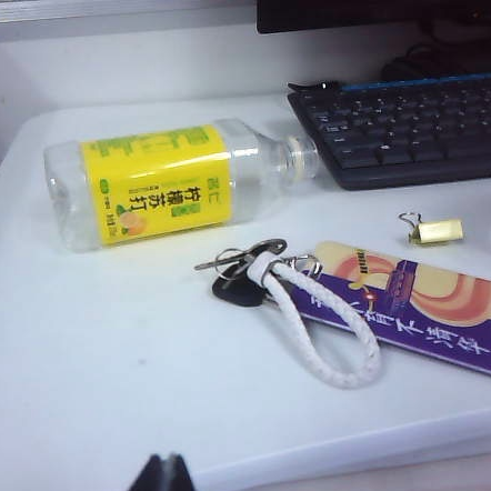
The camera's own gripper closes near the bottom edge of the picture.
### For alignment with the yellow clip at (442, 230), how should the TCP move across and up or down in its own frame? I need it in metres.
It's 0.141 metres right and 0.048 metres down in the gripper's frame.

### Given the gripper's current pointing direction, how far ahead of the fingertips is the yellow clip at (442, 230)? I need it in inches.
8.3 inches from the fingertips.

